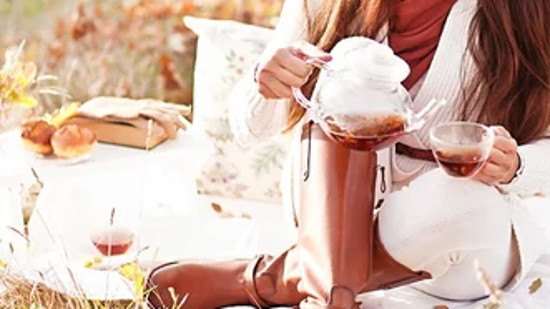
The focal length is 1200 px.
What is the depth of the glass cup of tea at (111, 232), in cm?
316.4
